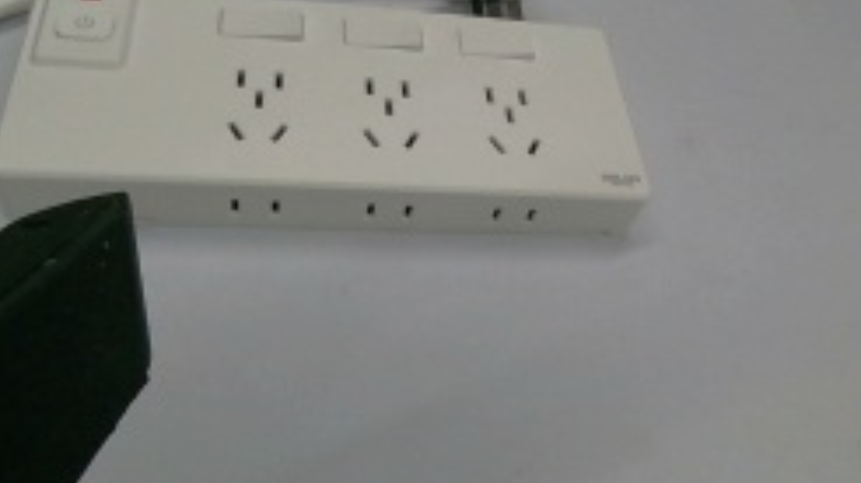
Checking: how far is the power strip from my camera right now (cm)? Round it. about 25 cm
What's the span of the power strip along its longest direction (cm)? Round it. about 21 cm
